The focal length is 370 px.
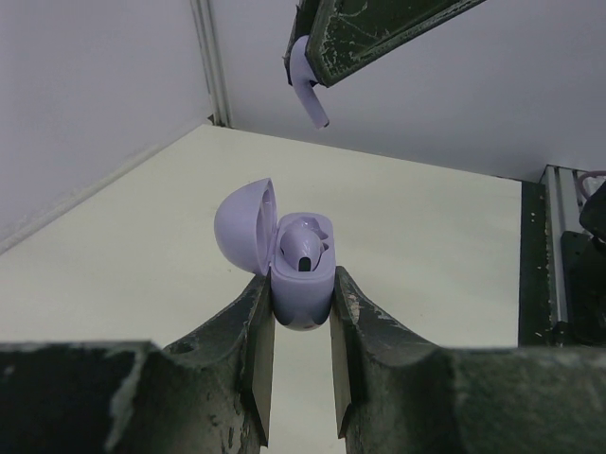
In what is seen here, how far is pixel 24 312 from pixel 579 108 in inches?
34.77

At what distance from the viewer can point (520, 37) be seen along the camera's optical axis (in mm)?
590

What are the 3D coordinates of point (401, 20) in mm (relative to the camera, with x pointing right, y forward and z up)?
(31, 122, 68)

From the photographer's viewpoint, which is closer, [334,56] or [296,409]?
[334,56]

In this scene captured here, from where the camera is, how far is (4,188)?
0.534m

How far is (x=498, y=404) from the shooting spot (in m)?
0.031

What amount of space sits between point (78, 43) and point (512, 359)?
0.734 meters

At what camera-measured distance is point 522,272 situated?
492 mm

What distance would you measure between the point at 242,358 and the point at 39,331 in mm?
489

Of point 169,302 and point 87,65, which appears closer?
point 169,302

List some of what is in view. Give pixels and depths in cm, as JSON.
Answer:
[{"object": "case", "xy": [301, 298], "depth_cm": 10.9}]

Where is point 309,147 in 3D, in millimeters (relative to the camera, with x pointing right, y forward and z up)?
(1, 777, 166)

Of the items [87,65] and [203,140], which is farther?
[203,140]

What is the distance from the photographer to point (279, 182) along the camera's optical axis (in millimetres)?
676

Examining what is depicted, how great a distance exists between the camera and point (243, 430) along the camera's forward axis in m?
0.069

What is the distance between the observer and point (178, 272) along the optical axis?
1.658 feet

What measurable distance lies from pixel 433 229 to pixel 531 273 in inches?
5.63

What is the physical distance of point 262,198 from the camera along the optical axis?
0.393ft
